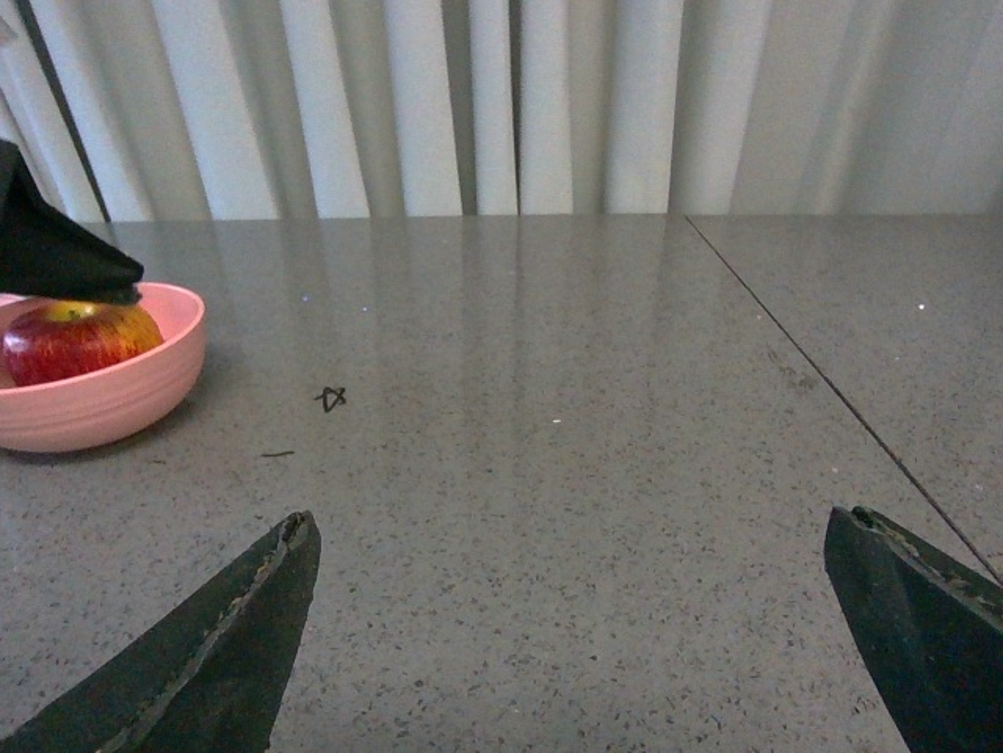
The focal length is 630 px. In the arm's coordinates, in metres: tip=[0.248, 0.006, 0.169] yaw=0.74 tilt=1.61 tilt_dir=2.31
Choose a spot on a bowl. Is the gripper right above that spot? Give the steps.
Bowl: pixel (91, 408)
Going straight down, the gripper lands: below the image
Error right in the image ≈ -0.208 m
Error up in the image ≈ 0.178 m
Image right, in the arm's axes = (cos(yaw), sin(yaw)) = (cos(0.74), sin(0.74)) = (0.738, 0.674)
Image up, in the arm's axes = (-sin(yaw), cos(yaw)) = (-0.674, 0.738)
Move = error right · image right + error up · image up = -0.208 · (0.738, 0.674) + 0.178 · (-0.674, 0.738) = (-0.273, -0.009) m
Target = tip + move = (0.248, 0.006) + (-0.273, -0.009) = (-0.025, -0.003) m
Length of the move = √((-0.273)² + (-0.009)²) = 0.273 m
Lined up (within 0.02 m)? 0.273 ≥ 0.02, so no
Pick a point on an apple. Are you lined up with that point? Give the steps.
Apple: pixel (65, 338)
Going straight down, the gripper lands: below the image
Error right in the image ≈ -0.243 m
Error up in the image ≈ 0.222 m
Image right, in the arm's axes = (cos(yaw), sin(yaw)) = (cos(0.74), sin(0.74)) = (0.738, 0.674)
Image up, in the arm's axes = (-sin(yaw), cos(yaw)) = (-0.674, 0.738)
Move = error right · image right + error up · image up = -0.243 · (0.738, 0.674) + 0.222 · (-0.674, 0.738) = (-0.329, 0.000) m
Target = tip + move = (0.248, 0.006) + (-0.329, 0.000) = (-0.081, 0.006) m
Length of the move = √((-0.329)² + 0.000²) = 0.329 m
Lined up (within 0.02 m)? 0.329 ≥ 0.02, so no
